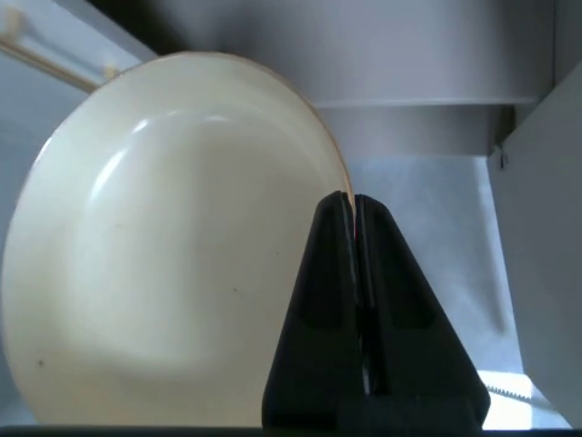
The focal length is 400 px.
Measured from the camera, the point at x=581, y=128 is 35.3 cm away.
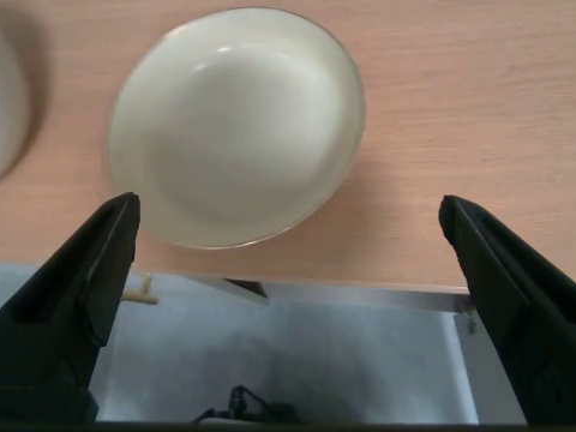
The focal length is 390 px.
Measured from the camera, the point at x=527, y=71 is 20.6 cm away.
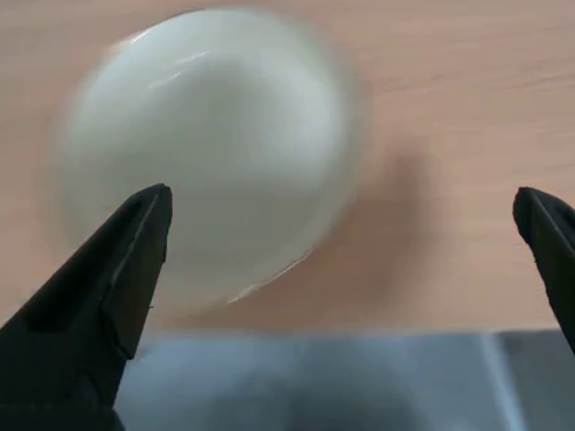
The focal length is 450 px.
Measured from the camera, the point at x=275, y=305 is 19.8 cm away.
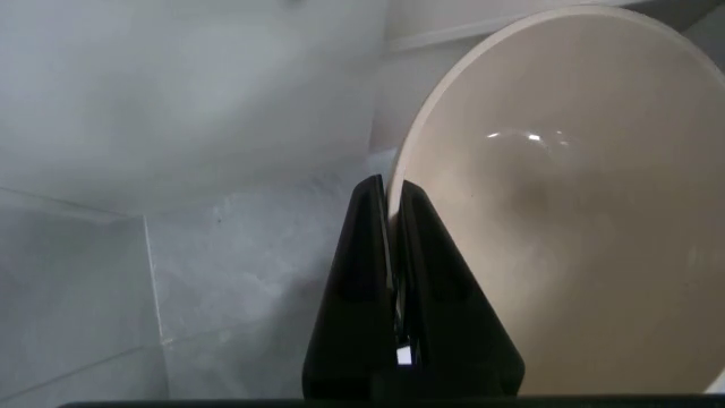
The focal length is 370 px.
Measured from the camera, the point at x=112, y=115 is 29.3 cm away.
